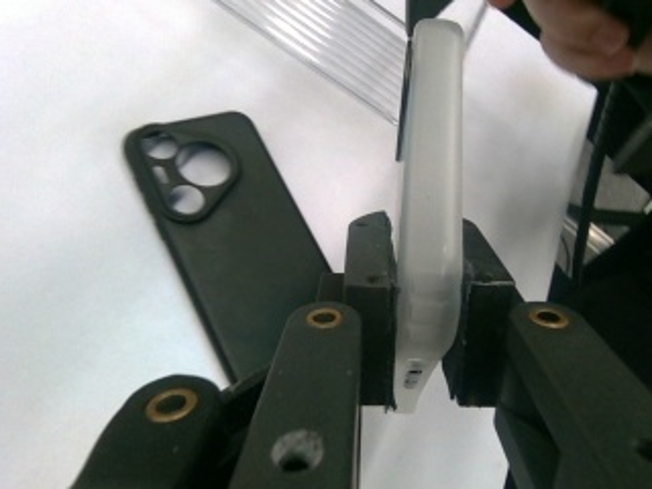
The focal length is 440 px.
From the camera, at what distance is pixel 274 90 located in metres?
0.310

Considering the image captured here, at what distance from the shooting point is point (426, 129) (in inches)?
3.68

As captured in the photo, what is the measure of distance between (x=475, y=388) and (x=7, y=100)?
0.275 meters

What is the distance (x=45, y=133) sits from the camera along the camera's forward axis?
0.245 metres

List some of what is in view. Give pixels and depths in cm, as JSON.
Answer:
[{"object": "black phone case", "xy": [227, 233], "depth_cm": 24.6}]

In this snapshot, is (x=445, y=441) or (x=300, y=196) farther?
(x=300, y=196)

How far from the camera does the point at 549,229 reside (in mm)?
353

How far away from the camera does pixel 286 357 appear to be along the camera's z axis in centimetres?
6.5

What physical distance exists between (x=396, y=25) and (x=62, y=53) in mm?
257

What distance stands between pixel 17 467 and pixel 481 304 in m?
0.204

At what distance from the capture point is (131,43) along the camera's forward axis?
285mm

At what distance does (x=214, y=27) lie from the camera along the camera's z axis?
31.3 centimetres

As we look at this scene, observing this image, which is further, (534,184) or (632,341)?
(534,184)

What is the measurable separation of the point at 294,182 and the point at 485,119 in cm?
19.9

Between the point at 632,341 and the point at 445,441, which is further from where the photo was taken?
the point at 632,341

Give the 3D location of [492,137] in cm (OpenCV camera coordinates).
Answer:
(14.5, -9.3, 37.3)

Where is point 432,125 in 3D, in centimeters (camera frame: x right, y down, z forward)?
(2.3, -2.6, 9.4)

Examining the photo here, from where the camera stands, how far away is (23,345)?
0.205m
